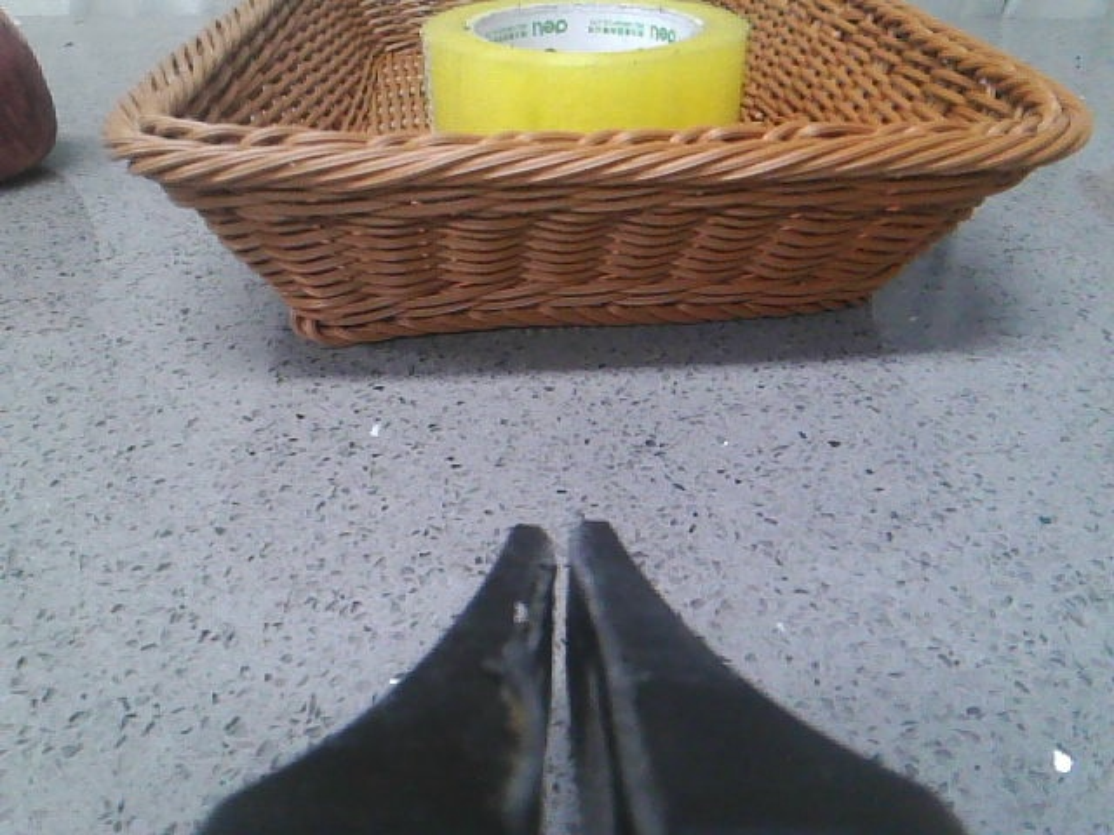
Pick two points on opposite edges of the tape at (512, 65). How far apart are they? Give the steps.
Actual size ≈ 10.2 cm
Edge pixels: (427, 66), (744, 66)
Size in the image = 744 − 427 = 317 px
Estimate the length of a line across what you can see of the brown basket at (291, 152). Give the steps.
Actual size ≈ 20.4 cm
Edge pixels: (134, 172), (1029, 172)
Size in the image = 1029 − 134 = 895 px
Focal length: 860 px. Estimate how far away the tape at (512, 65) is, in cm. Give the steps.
Depth = focal length × actual size / size in the image = 860 × 10.2 / 317 = 27.7 cm
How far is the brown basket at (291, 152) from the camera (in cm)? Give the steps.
Depth = focal length × actual size / size in the image = 860 × 20.4 / 895 = 19.6 cm
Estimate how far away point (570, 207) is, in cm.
20.5
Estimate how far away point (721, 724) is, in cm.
6.5
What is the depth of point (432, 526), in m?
0.19
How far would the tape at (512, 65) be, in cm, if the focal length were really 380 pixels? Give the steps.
Depth = focal length × actual size / size in the image = 380 × 10.2 / 317 = 12.2 cm
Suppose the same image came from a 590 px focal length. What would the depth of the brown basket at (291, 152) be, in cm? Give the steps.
Depth = focal length × actual size / size in the image = 590 × 20.4 / 895 = 13.4 cm
